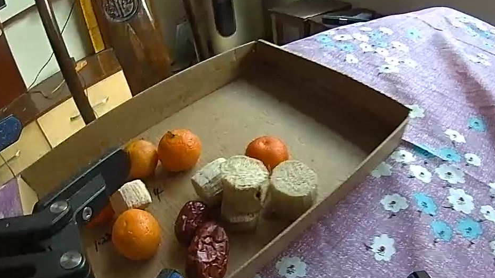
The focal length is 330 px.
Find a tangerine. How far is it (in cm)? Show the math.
Pixel: (179, 148)
Edge pixels: (158, 153), (201, 146)
Size in the image = √((201 − 158)² + (153 − 146)²) = 44 px
Actual size ≈ 3.6 cm
Distance = focal length × actual size ÷ size in the image = 330 × 3.6 ÷ 44 = 27.0 cm
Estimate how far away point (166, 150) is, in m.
0.247
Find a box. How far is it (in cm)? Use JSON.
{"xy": [251, 91], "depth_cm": 34.4}
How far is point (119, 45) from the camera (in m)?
0.656
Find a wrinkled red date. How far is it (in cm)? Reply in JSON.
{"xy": [208, 253], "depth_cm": 19.2}
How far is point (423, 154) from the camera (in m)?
0.282
